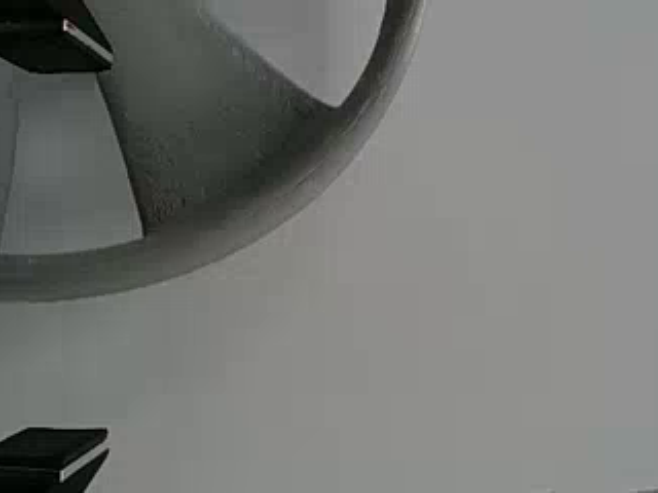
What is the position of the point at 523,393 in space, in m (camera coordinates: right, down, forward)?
(0.114, 0.086, 0.256)

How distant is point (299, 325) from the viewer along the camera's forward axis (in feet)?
0.825

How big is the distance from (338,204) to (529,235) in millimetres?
115

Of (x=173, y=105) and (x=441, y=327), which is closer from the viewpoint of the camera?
(x=173, y=105)

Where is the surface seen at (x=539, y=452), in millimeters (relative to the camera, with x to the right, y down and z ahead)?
(123, 121, 254)

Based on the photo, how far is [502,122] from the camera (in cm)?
26.4

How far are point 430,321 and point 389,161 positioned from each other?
0.096 metres

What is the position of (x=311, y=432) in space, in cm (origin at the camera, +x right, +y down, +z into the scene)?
(-1.0, 10.5, 24.8)

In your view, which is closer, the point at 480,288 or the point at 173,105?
the point at 173,105

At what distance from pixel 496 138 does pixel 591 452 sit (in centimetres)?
19.4

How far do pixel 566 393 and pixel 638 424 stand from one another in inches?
1.91

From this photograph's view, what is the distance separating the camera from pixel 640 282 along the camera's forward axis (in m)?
0.263

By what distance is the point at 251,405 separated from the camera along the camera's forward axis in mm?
248

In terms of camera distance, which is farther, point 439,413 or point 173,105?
point 439,413

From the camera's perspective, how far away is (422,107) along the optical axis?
0.860 feet

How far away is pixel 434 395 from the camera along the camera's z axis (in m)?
0.253

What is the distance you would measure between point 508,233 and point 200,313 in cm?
18.4

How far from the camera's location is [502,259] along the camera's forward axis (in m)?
0.260

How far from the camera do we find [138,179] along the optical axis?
0.566 ft

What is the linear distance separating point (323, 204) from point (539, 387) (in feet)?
0.543

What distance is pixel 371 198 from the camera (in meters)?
0.258
